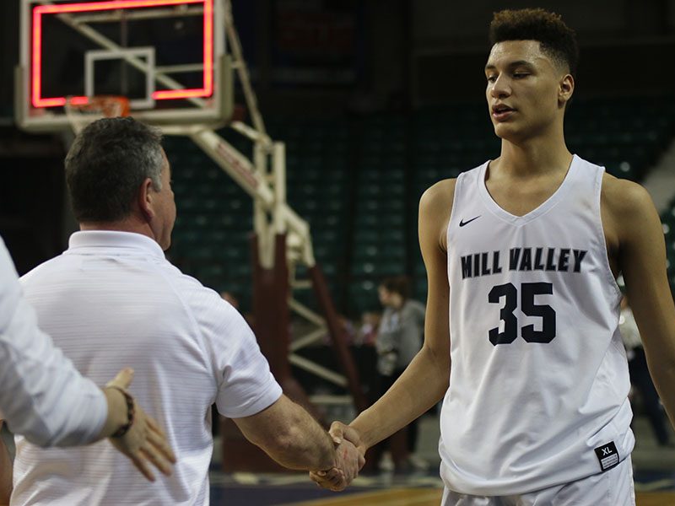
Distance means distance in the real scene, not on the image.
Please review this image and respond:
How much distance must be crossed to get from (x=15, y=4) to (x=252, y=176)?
12353mm

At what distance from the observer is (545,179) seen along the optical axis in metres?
3.36

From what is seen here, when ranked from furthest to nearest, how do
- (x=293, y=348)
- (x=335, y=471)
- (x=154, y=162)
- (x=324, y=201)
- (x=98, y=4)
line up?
1. (x=324, y=201)
2. (x=293, y=348)
3. (x=98, y=4)
4. (x=335, y=471)
5. (x=154, y=162)

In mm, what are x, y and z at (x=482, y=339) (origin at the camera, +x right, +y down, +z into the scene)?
(388, 232, 3220)

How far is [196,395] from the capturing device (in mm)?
2838

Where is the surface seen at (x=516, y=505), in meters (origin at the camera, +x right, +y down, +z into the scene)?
(0.46, 0.65, 3.10)

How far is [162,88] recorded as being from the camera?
14354 millimetres

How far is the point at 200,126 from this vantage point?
10.7m

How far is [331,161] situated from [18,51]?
5.99m

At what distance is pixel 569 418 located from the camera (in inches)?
122

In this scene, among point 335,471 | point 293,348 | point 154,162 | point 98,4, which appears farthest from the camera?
point 293,348

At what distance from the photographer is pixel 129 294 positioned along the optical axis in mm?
2813

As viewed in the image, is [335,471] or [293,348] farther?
[293,348]

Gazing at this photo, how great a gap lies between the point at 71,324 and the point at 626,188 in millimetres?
1497

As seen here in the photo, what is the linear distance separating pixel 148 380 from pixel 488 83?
1337 millimetres

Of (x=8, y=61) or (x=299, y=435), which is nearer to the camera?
(x=299, y=435)

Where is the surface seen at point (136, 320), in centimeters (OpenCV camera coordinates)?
(-46, 15, 278)

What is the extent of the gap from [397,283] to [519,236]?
808 cm

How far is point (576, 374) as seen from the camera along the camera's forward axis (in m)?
3.13

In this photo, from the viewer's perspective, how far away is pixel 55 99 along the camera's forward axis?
35.1 ft

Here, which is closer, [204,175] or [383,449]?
[383,449]

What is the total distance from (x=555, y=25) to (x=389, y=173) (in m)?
17.1

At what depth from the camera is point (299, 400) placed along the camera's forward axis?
10598 millimetres
